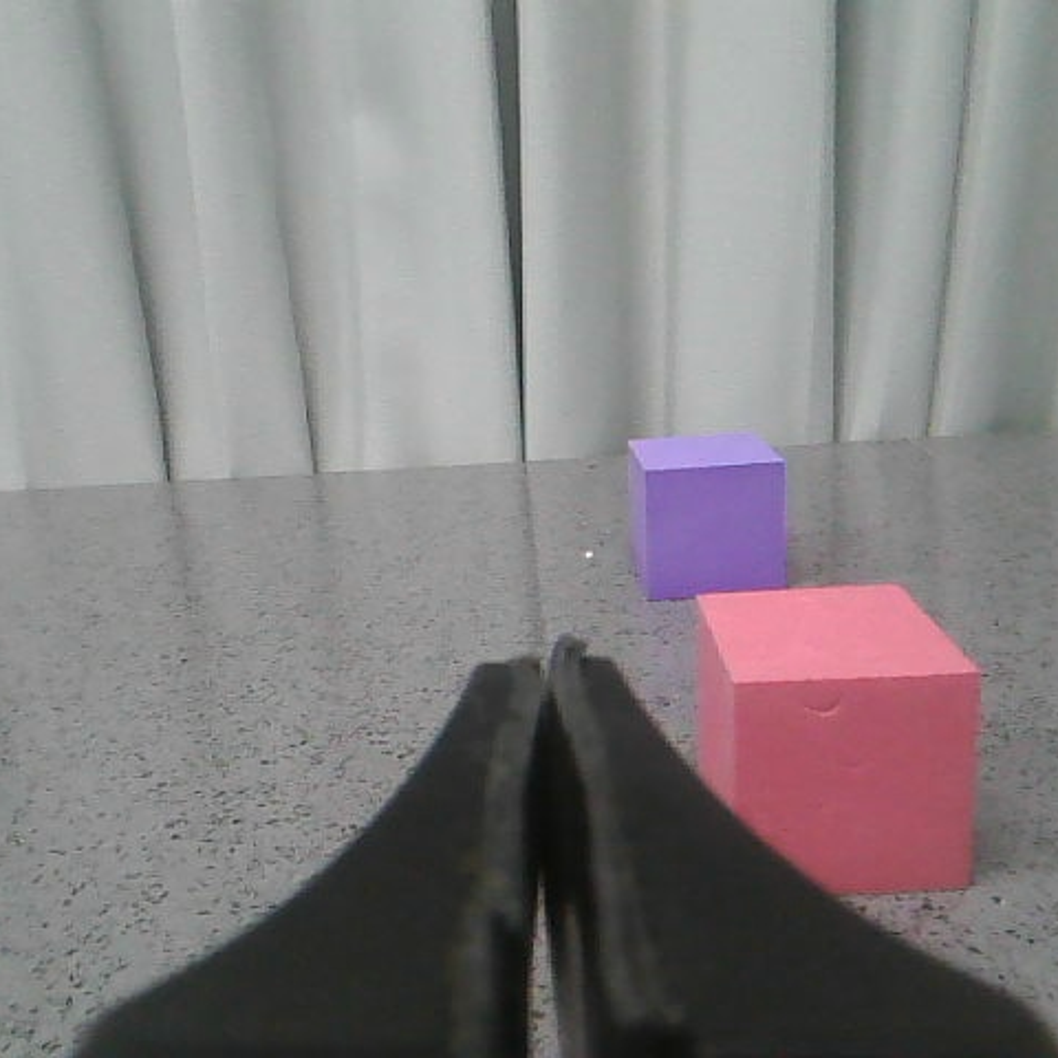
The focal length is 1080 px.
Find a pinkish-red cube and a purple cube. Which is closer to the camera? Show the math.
Pinkish-red cube: at (840, 732), depth ≈ 26.7 cm
Purple cube: at (710, 512), depth ≈ 46.7 cm
Compare the depths: 26.7 < 46.7
Closer: pinkish-red cube
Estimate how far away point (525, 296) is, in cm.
70.2
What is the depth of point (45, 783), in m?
0.356
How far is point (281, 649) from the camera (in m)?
0.450
